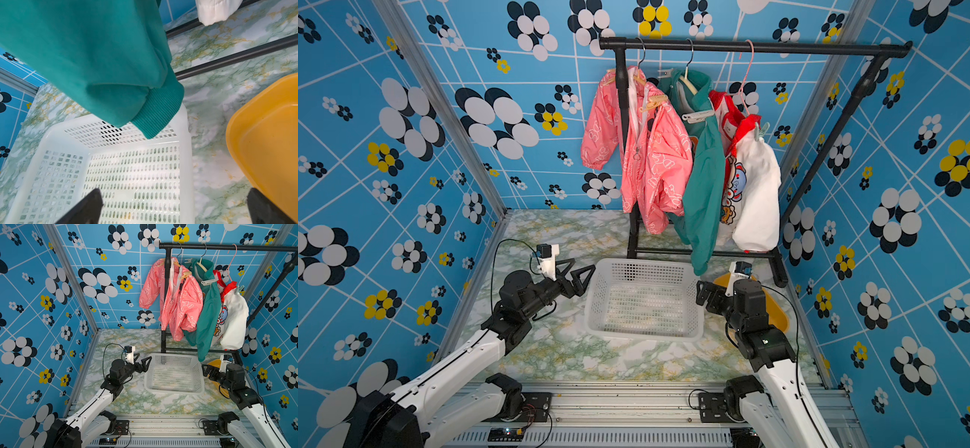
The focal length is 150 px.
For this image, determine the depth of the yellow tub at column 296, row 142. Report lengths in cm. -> 19.6 centimetres
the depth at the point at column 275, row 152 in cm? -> 20.7 centimetres
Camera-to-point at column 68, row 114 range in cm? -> 55.8 centimetres
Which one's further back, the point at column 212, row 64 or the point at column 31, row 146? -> The point at column 31, row 146
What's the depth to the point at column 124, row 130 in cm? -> 31.9 centimetres
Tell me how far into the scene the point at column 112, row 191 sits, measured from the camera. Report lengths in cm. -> 33.3 centimetres
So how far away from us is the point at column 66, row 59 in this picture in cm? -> 10.0 centimetres
